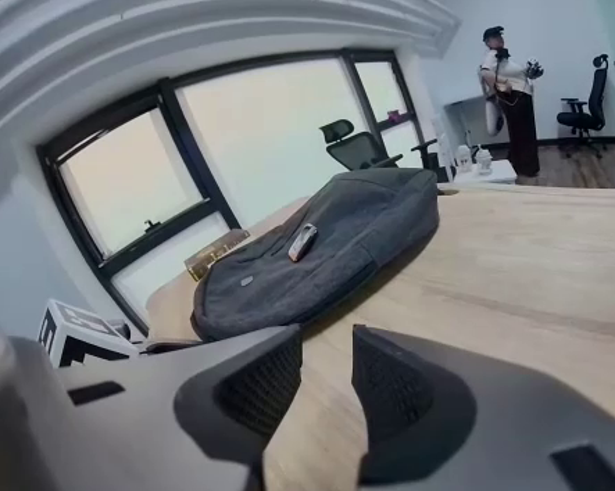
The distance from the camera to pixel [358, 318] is 0.24 meters.
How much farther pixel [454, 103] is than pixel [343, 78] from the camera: 0.39 meters.
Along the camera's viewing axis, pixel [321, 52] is 1.45 meters out.
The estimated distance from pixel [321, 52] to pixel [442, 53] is 2.05 meters.
